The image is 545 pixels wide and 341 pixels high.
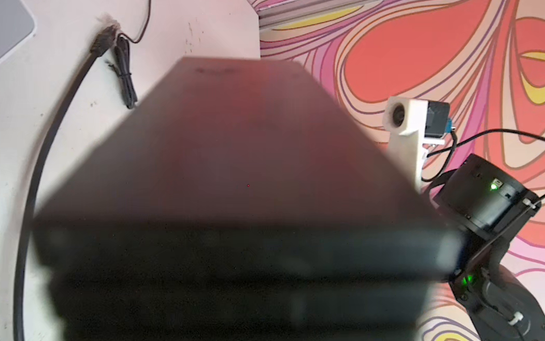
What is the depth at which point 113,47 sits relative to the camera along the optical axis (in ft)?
1.083

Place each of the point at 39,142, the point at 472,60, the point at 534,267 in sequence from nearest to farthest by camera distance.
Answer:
the point at 39,142, the point at 534,267, the point at 472,60

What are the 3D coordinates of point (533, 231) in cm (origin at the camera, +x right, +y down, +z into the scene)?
(45.5, 10.1, 66.8)

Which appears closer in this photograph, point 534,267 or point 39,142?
point 39,142

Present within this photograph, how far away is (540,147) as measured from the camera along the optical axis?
67.4 cm

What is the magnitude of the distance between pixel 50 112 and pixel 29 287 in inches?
5.02

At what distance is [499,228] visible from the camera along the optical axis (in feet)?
1.197

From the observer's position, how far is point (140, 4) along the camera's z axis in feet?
1.267

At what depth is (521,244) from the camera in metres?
0.671

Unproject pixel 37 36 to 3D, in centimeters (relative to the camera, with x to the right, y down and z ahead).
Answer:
(-18.7, -10.0, 25.7)

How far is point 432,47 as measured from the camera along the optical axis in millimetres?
744

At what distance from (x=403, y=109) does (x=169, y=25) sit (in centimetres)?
30.1

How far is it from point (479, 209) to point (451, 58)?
1.542 feet

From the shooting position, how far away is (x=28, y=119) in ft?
0.807

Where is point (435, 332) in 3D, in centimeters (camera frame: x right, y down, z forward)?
(30.7, 29.1, 70.4)

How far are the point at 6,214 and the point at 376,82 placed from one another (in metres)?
0.710

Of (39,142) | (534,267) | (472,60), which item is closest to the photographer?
(39,142)

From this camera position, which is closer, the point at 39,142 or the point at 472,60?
the point at 39,142

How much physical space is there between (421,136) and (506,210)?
0.376ft

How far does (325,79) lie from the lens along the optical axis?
80.7 centimetres

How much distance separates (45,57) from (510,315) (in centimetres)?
46.1

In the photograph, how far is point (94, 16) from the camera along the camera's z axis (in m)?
0.316
